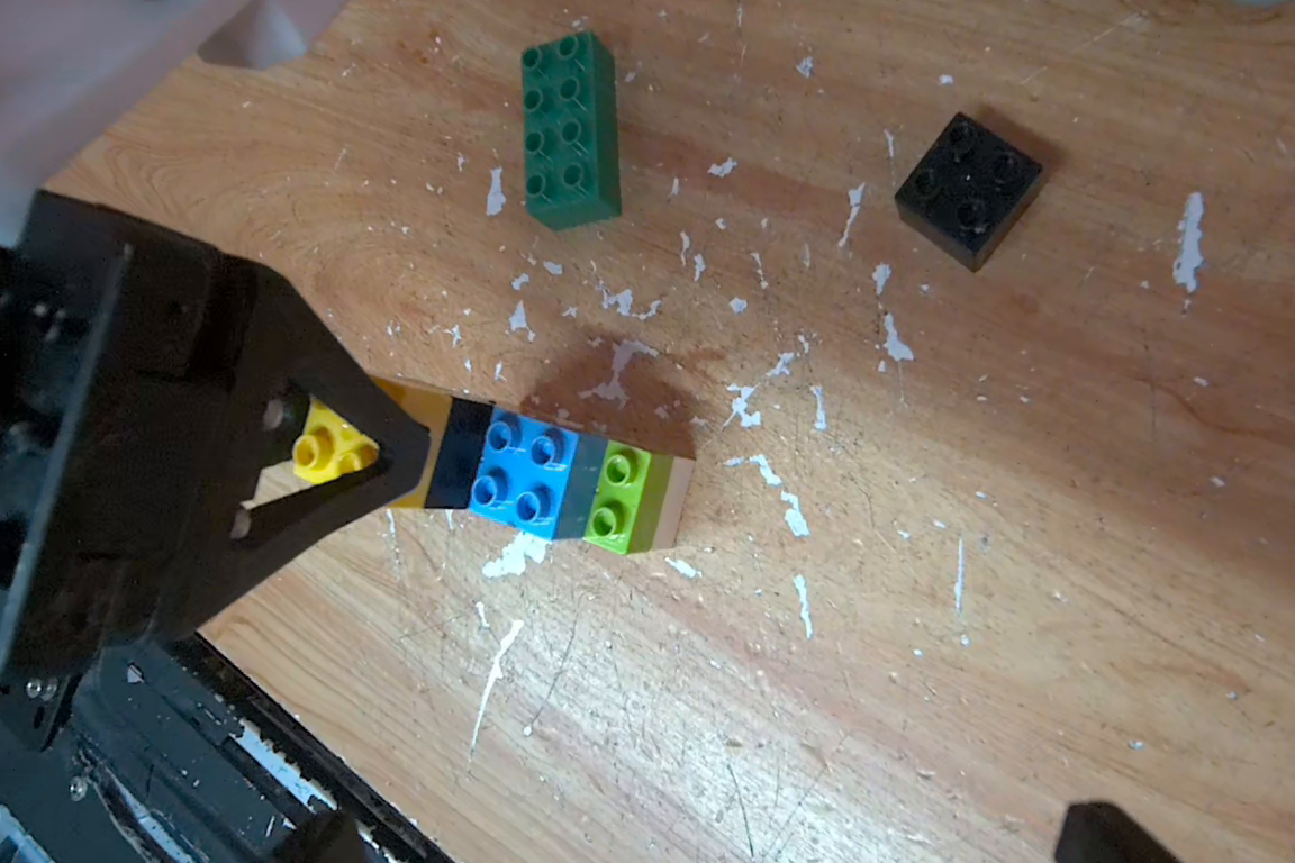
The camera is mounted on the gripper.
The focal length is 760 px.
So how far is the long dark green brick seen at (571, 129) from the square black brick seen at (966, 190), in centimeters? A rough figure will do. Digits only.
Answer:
15
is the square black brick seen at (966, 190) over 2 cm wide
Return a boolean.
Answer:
True
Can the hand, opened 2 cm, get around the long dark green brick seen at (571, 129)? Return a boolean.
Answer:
False
